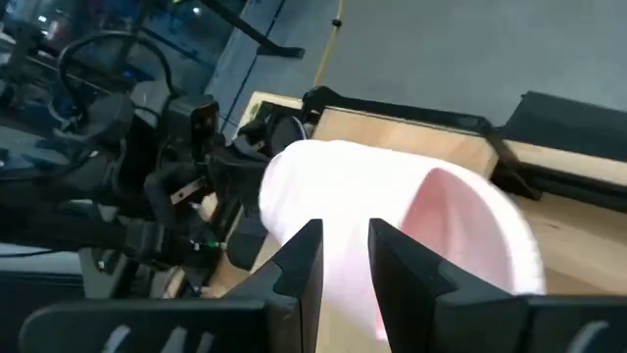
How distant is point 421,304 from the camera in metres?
0.07

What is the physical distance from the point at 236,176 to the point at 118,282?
89.0cm

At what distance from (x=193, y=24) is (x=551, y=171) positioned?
3662 millimetres

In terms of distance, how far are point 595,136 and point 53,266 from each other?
12.810 ft

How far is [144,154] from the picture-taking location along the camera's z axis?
1.240ft

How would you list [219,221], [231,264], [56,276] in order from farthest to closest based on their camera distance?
[56,276], [219,221], [231,264]

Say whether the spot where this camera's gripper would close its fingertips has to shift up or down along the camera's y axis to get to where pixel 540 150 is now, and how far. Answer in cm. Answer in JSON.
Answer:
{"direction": "up", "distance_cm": 4.7}

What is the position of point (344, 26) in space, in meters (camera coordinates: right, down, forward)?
(0.169, -1.024, 2.159)

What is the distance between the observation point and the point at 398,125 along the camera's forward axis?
29.0cm

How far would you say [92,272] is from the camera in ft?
3.72

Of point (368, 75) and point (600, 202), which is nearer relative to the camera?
point (600, 202)

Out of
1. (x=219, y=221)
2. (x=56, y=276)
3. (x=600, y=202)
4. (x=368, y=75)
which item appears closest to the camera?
(x=600, y=202)

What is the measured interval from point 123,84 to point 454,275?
1.51m

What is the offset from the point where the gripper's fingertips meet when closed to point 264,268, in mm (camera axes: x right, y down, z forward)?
(-23, 1, -40)

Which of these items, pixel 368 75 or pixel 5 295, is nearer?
pixel 368 75

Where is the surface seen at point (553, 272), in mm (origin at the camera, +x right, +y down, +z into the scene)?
(221, 89, 298)

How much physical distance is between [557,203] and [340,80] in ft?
5.91

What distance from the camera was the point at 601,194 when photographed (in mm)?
287

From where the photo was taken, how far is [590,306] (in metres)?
0.04

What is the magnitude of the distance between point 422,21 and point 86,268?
6.285ft

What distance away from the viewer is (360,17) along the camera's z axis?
2081mm

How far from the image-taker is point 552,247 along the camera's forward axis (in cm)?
30.5

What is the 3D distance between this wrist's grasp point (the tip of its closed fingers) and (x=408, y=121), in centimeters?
17.8

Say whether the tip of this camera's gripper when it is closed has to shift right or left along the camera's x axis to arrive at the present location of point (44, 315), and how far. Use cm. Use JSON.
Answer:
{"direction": "left", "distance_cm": 4.1}

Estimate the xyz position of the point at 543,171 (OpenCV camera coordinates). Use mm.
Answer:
(219, -6, 309)

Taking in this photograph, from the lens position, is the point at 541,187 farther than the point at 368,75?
No

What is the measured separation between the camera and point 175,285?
0.81 metres
